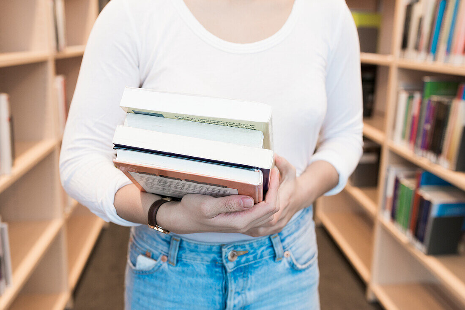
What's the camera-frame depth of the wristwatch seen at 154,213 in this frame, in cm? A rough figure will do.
98cm

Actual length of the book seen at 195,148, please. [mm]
207mm

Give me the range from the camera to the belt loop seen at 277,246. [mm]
1119mm

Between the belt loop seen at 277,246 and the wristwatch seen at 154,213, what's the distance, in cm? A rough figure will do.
25cm

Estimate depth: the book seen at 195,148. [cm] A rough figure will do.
83cm

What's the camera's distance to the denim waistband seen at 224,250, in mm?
1086mm

